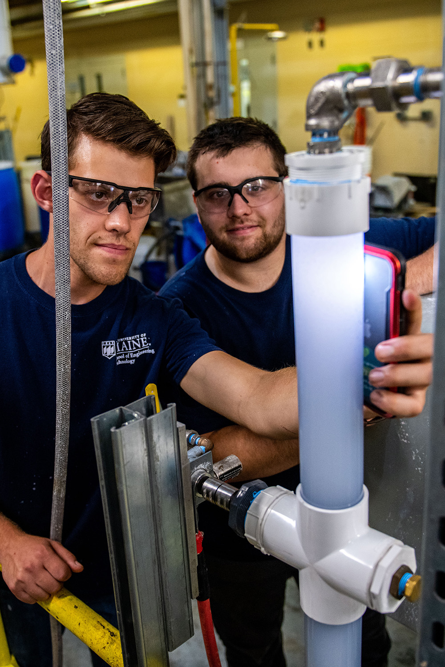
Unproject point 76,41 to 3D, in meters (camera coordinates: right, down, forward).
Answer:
(-1.67, -3.36, 6.30)

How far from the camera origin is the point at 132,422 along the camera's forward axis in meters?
0.55

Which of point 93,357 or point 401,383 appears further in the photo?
point 93,357

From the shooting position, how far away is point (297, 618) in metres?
1.91

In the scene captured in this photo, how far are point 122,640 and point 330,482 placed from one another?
0.32 meters

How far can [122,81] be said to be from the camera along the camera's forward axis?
20.1 ft

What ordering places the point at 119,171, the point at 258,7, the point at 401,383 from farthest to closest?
the point at 258,7 > the point at 119,171 > the point at 401,383

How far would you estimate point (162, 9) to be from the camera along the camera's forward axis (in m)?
4.96

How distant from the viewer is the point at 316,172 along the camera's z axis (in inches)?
17.3

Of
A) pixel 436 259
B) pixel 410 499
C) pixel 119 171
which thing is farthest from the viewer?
pixel 119 171

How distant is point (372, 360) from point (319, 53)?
4.81m

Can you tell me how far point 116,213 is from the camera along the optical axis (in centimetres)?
104

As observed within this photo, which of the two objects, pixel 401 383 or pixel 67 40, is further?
pixel 67 40

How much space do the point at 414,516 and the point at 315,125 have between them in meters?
0.64

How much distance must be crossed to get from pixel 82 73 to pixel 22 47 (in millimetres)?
1291

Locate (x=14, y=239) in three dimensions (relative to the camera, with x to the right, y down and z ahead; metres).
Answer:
(-1.43, -0.64, 3.77)

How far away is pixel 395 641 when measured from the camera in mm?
1795

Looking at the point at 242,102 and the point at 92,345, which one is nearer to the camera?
the point at 92,345

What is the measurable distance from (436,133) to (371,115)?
60 centimetres

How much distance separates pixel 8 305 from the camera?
3.51 feet

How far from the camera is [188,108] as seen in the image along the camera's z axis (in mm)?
3789

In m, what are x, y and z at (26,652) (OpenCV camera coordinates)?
(-0.47, 0.77, 1.32)

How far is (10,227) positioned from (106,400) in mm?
3022
